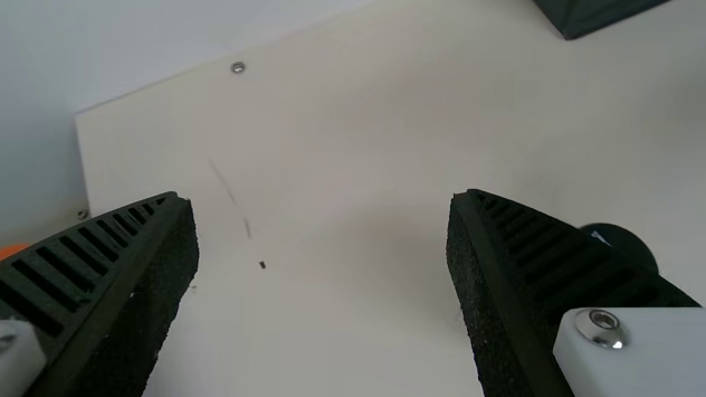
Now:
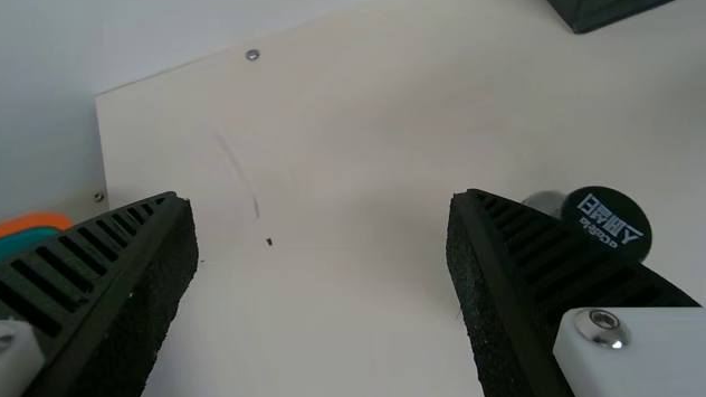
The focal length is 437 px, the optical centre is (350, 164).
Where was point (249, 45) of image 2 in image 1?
[235, 57]
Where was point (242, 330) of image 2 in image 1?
[237, 357]
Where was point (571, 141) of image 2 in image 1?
[565, 151]
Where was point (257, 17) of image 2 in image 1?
[242, 28]
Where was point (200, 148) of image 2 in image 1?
[187, 166]
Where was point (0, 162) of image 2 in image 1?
out of view
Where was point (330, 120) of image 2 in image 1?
[320, 134]
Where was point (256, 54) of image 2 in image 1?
[242, 66]
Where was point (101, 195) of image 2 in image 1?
[84, 212]
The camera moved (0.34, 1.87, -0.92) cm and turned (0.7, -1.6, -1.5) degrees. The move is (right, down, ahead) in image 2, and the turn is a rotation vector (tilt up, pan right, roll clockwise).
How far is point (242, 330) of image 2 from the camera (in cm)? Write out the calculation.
In image 1: (237, 357)
Lens distortion: small
With the camera's turn undone = (237, 357) rotated by (-0.7, 1.6, 1.5) degrees = (244, 359)
Shift in y = 359 − 330 = 29 px
Pixels from centre = 359 − 164 = 195 px
Depth = (focal length × move down − pixels from centre × move ahead) ÷ shift = (437 × 1.87 − 195 × (-0.92)) ÷ 29 = (817.19 − (-179.4)) ÷ 29 = 996.59 ÷ 29 = 34.4 cm
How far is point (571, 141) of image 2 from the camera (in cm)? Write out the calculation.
In image 1: (565, 151)
Lens distortion: small
With the camera's turn undone = (565, 151) rotated by (-0.7, 1.6, 1.5) degrees = (581, 162)
Shift in y = 162 − 141 = 21 px
Pixels from centre = 162 − 164 = -2 px
Depth = (focal length × move down − pixels from centre × move ahead) ÷ shift = (437 × 1.87 − (-2) × (-0.92)) ÷ 21 = (817.19 − 1.84) ÷ 21 = 815.35 ÷ 21 = 38.8 cm
